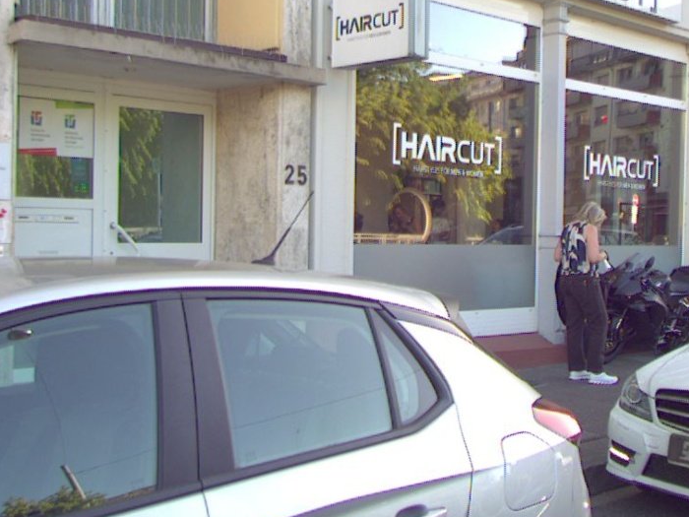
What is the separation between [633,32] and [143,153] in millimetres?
5783

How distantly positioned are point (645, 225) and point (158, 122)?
7619 mm

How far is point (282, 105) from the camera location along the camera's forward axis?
770cm

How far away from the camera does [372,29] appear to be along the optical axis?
24.9 feet

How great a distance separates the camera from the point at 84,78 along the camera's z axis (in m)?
7.48

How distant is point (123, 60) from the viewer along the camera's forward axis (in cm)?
711

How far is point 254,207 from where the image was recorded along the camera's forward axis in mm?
7972

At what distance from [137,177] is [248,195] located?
1827mm

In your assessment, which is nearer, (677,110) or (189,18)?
(189,18)

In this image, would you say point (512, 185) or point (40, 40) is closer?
point (40, 40)

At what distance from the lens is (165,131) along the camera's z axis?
901 centimetres

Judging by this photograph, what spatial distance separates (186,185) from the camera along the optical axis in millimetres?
8696

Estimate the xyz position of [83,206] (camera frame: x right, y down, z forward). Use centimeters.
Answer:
(-202, -39, 751)

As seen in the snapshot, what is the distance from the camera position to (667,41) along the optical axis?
11.7m

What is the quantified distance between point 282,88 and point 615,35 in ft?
16.4

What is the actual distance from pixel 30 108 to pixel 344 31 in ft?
8.29

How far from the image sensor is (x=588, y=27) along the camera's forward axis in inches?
419

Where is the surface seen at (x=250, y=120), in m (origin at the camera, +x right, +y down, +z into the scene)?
(-0.78, -1.08, 7.96)

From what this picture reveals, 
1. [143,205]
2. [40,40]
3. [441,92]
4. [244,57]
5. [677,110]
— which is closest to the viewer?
[40,40]

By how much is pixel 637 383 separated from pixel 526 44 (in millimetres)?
5147

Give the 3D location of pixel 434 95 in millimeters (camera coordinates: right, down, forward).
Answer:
(1468, -2598, 16035)

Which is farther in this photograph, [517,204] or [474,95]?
[474,95]

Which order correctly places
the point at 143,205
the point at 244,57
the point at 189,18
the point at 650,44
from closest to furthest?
the point at 244,57 → the point at 189,18 → the point at 143,205 → the point at 650,44
